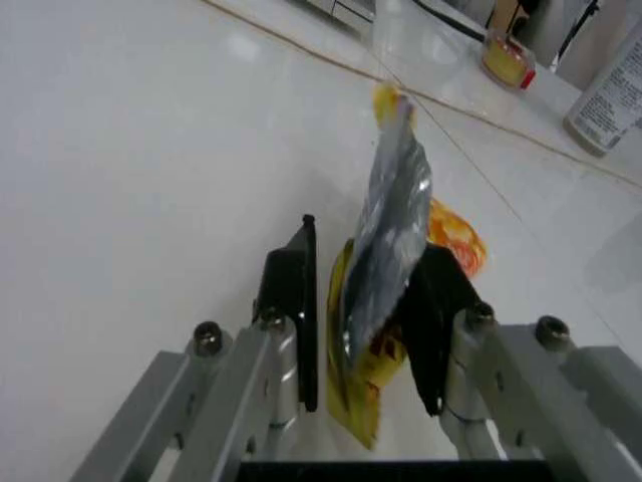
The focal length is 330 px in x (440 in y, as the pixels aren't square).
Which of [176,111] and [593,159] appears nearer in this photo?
[176,111]

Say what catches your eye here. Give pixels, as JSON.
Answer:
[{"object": "yellow wrapper", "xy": [386, 262]}]

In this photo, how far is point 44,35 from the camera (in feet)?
0.498

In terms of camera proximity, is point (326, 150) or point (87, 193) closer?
point (87, 193)

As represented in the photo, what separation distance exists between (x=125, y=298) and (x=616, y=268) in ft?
1.067

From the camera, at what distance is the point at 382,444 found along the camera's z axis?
4.60 inches

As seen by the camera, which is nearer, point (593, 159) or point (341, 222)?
point (341, 222)

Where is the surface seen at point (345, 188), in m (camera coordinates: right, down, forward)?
(0.014, -0.022, 0.176)

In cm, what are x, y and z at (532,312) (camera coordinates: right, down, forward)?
(12.1, 2.9, 18.3)

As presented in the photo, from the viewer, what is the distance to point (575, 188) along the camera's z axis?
0.987 ft

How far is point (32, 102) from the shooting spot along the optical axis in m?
0.131

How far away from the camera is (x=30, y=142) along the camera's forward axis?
0.122m

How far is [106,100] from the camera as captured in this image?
14.6cm

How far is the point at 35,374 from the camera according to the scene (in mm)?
88

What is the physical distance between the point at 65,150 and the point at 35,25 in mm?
67

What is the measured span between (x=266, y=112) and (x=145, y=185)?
0.077 metres

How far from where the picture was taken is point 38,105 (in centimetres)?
13.1

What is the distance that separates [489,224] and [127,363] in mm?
208
